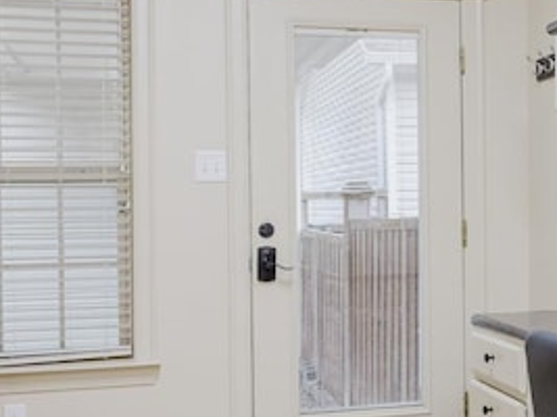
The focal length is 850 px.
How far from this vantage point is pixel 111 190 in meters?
3.35

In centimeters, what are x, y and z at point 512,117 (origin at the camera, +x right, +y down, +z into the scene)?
(101, -39, 357)

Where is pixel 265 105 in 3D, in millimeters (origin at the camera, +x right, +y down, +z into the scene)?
(-43, -412, 3432)

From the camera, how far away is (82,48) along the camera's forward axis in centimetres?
333

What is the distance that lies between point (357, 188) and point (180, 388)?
41.7 inches

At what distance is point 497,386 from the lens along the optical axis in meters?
2.35

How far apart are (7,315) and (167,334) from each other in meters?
0.58

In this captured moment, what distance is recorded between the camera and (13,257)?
3.29 meters

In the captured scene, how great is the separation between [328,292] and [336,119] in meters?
0.71

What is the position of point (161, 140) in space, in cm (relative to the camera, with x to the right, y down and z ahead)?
(-44, -26, 337)

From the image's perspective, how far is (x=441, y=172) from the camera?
353cm

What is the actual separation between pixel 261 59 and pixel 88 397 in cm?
147

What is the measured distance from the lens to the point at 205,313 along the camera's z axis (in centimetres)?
340

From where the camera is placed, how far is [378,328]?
11.5 feet

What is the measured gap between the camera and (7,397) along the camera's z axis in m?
3.30

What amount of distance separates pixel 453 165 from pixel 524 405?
1.53 meters

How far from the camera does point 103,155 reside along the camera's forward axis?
11.0ft

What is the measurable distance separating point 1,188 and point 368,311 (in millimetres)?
1478
